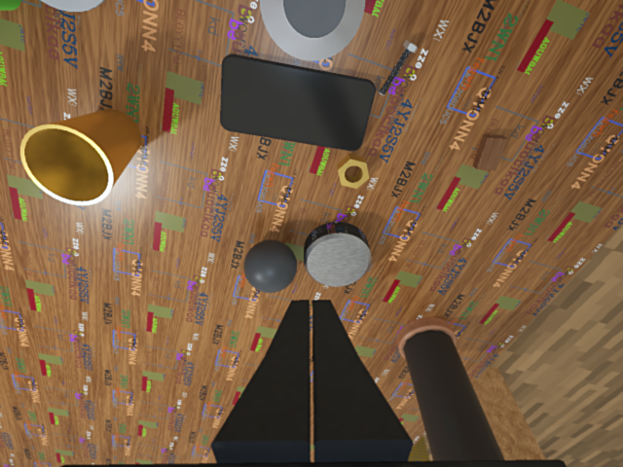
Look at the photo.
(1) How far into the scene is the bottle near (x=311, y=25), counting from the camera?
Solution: 17.2 centimetres
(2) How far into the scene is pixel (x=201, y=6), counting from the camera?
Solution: 31.5 centimetres
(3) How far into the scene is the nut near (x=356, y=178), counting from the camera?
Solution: 40.1 centimetres
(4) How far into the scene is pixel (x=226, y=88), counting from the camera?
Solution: 34.6 centimetres
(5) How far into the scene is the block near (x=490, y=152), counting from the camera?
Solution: 38.2 centimetres
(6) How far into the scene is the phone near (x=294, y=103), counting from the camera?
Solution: 35.5 centimetres
